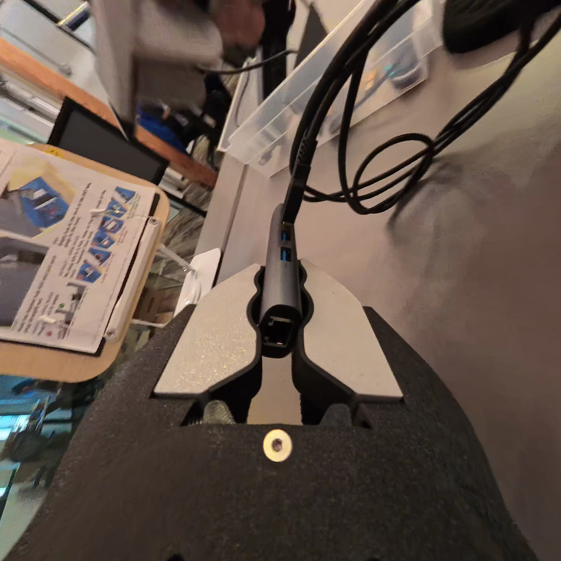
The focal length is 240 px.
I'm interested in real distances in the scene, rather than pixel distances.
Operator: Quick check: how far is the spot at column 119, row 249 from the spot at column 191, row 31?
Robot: about 0.344 metres
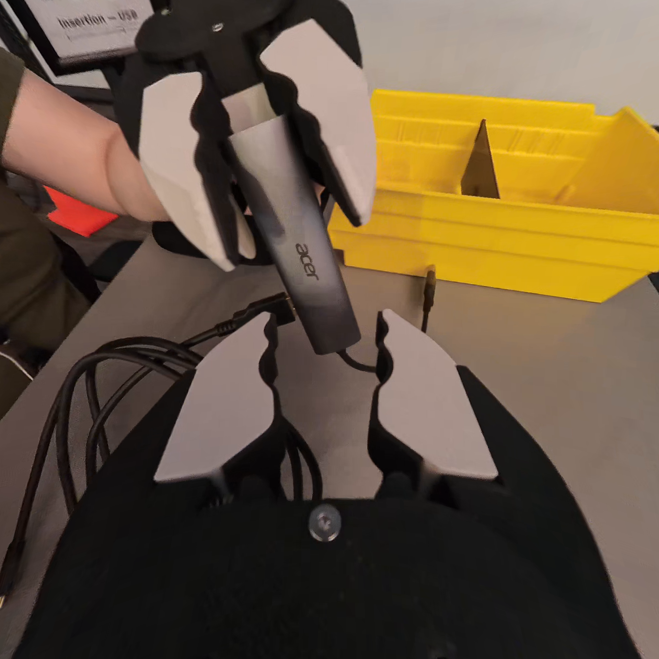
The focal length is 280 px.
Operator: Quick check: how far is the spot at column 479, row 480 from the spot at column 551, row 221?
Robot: about 0.235 metres
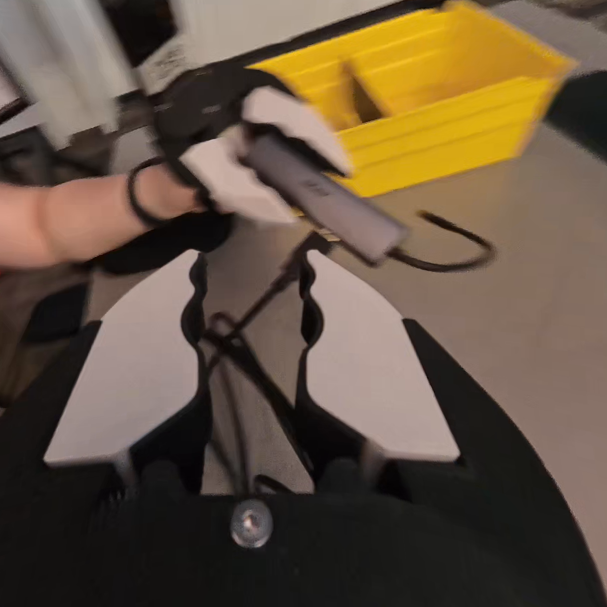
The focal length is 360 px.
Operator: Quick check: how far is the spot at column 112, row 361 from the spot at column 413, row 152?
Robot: about 0.375 metres
